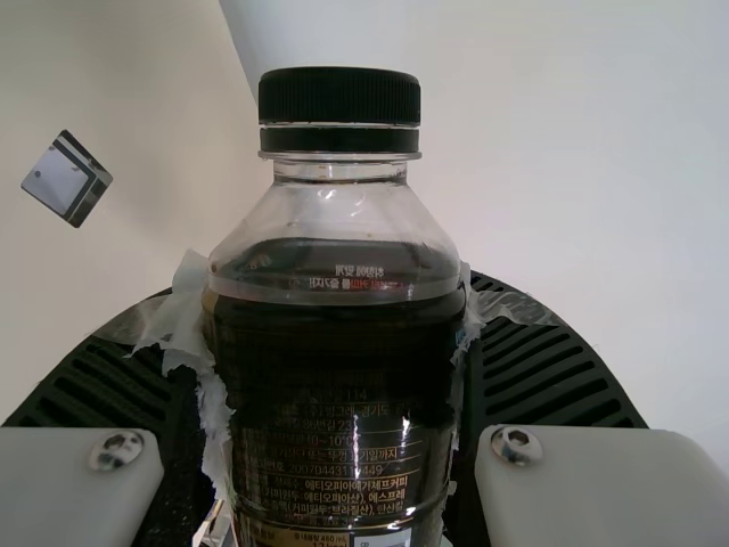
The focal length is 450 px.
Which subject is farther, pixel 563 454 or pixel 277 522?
pixel 277 522

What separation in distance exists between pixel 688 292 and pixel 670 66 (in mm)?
373

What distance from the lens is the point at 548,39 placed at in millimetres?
402

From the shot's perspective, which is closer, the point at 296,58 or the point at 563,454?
the point at 563,454

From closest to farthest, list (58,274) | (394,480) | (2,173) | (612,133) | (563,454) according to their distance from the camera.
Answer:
(563,454), (394,480), (2,173), (58,274), (612,133)

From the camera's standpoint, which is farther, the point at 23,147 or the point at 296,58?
the point at 296,58

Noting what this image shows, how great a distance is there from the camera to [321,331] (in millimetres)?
86

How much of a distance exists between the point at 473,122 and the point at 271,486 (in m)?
0.493

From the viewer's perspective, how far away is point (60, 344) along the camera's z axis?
0.383 meters

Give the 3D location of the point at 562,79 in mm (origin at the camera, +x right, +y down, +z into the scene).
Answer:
(193, -183, 432)

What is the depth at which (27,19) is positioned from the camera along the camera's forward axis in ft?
0.896

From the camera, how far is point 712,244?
1.786 feet

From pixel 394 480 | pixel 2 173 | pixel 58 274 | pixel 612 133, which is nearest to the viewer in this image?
pixel 394 480

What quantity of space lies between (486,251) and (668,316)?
29.5cm

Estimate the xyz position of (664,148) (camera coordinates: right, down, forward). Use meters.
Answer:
(0.313, -0.122, 0.459)

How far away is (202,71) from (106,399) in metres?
0.434

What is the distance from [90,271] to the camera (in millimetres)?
387

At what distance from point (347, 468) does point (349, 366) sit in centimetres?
2.3

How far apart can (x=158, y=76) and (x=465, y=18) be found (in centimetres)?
28.3

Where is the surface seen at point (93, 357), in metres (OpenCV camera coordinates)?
(-0.054, 0.018, 0.088)

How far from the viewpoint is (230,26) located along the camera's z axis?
0.506 metres

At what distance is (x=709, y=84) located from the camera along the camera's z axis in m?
0.390

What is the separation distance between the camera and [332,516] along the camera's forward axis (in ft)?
0.308
